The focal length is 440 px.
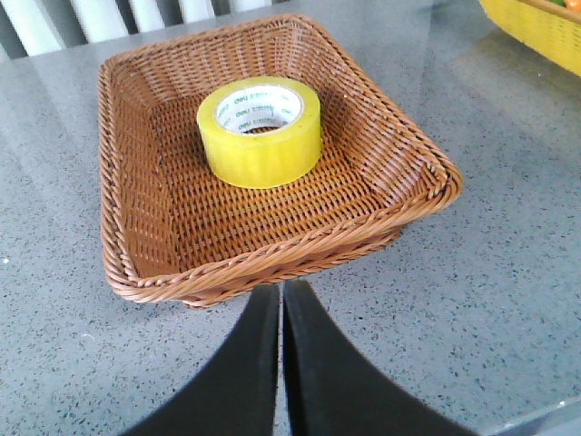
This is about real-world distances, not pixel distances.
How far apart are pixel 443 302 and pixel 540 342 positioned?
0.062 m

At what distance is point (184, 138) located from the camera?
1.502 ft

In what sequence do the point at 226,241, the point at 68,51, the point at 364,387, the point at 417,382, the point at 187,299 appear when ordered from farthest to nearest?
the point at 68,51 → the point at 226,241 → the point at 187,299 → the point at 417,382 → the point at 364,387

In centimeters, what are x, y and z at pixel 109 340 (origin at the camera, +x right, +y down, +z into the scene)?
(-12.7, 9.9, 31.3)

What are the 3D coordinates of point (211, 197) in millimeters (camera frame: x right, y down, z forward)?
(-71, 0, 394)

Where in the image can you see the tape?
[260, 133]

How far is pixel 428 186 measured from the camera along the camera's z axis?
0.318 metres

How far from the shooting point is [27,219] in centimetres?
40.9

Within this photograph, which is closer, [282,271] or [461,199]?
[282,271]

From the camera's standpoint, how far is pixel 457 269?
328 mm

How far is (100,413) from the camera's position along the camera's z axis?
0.278 metres

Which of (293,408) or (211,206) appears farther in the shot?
(211,206)

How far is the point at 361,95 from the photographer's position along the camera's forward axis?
0.403 m

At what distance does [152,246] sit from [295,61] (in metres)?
0.296

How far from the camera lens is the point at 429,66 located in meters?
0.540

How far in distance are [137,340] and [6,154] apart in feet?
0.997

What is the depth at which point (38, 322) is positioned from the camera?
0.329m

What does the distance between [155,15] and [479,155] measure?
0.519m
